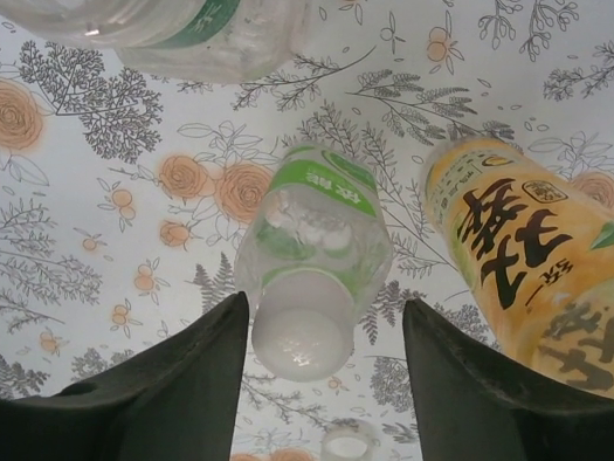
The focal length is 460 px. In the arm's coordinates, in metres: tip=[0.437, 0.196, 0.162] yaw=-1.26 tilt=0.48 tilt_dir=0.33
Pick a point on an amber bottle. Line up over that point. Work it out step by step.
Amber bottle: pixel (539, 272)
Going straight down, the gripper lands at: (325, 305)
Error right in the picture ≈ 0.065 m
Error up in the picture ≈ 0.015 m
Picture right, in the arm's axes = (cos(yaw), sin(yaw)) = (cos(-1.26), sin(-1.26)) = (0.306, -0.952)
Picture up, in the arm's axes = (-sin(yaw), cos(yaw)) = (0.952, 0.306)
Move = error right × picture right + error up × picture up = 0.065 × (0.306, -0.952) + 0.015 × (0.952, 0.306) = (0.034, -0.057) m
Goal = tip + move = (0.437, 0.196) + (0.034, -0.057) = (0.471, 0.139) m
Distance to move = √(0.034² + (-0.057)²) = 0.066 m
Lined up to begin with (within 0.02 m)? 0.066 ≥ 0.02, so no
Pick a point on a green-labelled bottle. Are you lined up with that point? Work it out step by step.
Green-labelled bottle: pixel (311, 236)
Going straight down, the gripper lands at: (325, 305)
Error right in the picture ≈ -0.005 m
Error up in the picture ≈ 0.016 m
Picture right, in the arm's axes = (cos(yaw), sin(yaw)) = (cos(-1.26), sin(-1.26)) = (0.306, -0.952)
Picture up, in the arm's axes = (-sin(yaw), cos(yaw)) = (0.952, 0.306)
Move = error right × picture right + error up × picture up = -0.005 × (0.306, -0.952) + 0.016 × (0.952, 0.306) = (0.014, 0.010) m
Goal = tip + move = (0.437, 0.196) + (0.014, 0.010) = (0.451, 0.206) m
Distance to move = √(0.014² + 0.010²) = 0.017 m
Lined up (within 0.02 m)? 0.017 < 0.02, so yes
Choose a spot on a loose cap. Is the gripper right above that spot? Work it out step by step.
Loose cap: pixel (349, 445)
Going straight down, the gripper lands at: (325, 305)
Error right in the picture ≈ 0.014 m
Error up in the picture ≈ -0.218 m
Picture right, in the arm's axes = (cos(yaw), sin(yaw)) = (cos(-1.26), sin(-1.26)) = (0.306, -0.952)
Picture up, in the arm's axes = (-sin(yaw), cos(yaw)) = (0.952, 0.306)
Move = error right × picture right + error up × picture up = 0.014 × (0.306, -0.952) + (-0.218) × (0.952, 0.306) = (-0.203, -0.080) m
Goal = tip + move = (0.437, 0.196) + (-0.203, -0.080) = (0.234, 0.116) m
Distance to move = √((-0.203)² + (-0.080)²) = 0.218 m
Lined up (within 0.02 m)? 0.218 ≥ 0.02, so no
